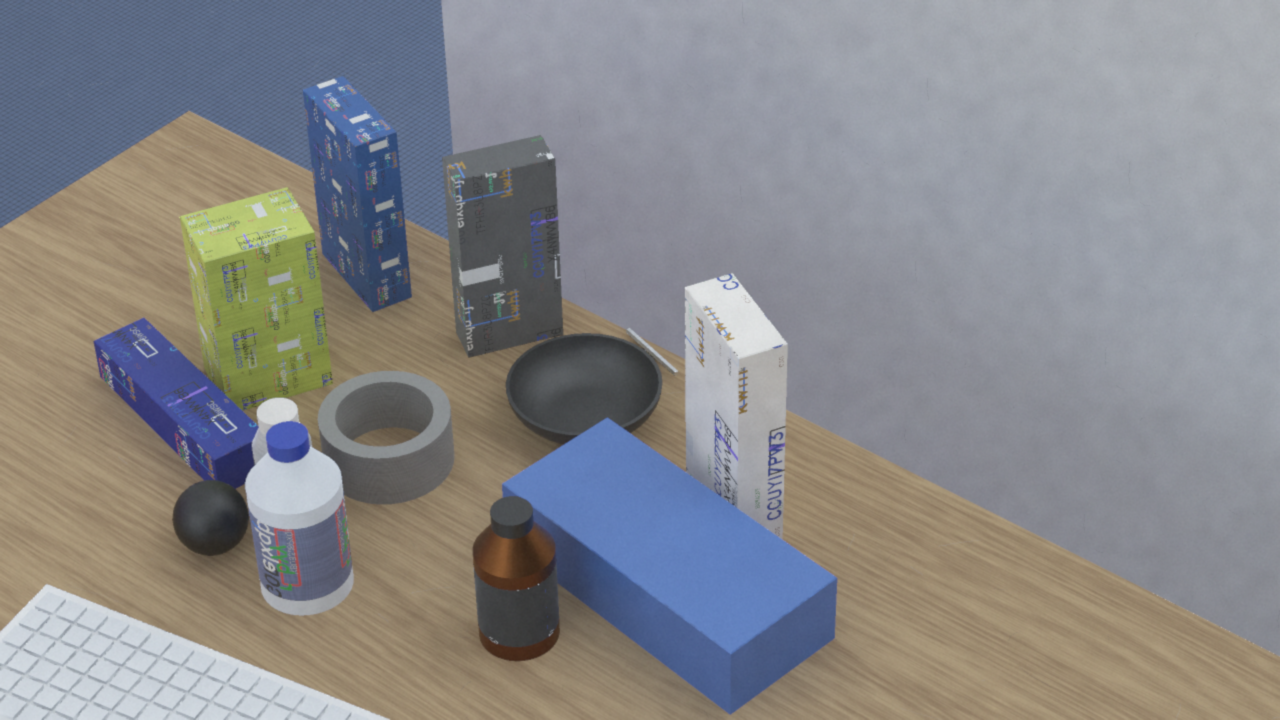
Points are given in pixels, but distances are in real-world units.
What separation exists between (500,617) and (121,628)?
0.913 feet

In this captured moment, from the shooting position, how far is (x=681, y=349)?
271.9cm

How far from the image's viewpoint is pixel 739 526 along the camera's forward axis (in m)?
1.889

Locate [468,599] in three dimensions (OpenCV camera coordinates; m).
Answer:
(-0.127, 0.177, 1.925)

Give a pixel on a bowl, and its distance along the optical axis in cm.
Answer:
[583, 385], 210.3 cm

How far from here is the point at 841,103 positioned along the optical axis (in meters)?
2.377

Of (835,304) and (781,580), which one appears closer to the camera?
(781,580)

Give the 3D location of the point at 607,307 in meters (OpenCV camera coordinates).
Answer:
(-0.034, -0.056, 2.763)

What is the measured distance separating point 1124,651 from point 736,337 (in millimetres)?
361

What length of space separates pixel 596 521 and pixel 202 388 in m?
0.363

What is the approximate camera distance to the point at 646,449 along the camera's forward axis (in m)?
1.954

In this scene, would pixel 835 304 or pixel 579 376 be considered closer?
pixel 579 376

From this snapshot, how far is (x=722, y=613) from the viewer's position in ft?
5.979

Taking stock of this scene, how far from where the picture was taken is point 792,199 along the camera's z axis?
8.161ft

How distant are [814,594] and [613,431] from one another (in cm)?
22.5

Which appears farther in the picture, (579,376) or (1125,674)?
(579,376)

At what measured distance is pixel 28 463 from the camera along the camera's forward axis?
2048mm

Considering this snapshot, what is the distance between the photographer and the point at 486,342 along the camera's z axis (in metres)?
2.133
